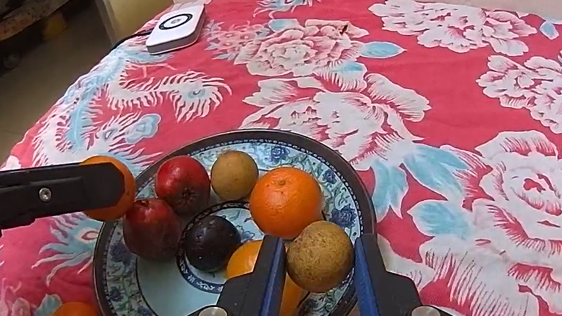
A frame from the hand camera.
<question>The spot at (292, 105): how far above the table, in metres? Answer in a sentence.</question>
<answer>Relative to the table, the height of the spot at (292, 105) is 0.00 m.</answer>
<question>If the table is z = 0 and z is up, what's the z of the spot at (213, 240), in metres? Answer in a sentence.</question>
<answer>Relative to the table, the height of the spot at (213, 240) is 0.02 m.</answer>
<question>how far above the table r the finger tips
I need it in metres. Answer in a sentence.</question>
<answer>To bring its tips level with the table, the hand must descend 0.04 m.</answer>
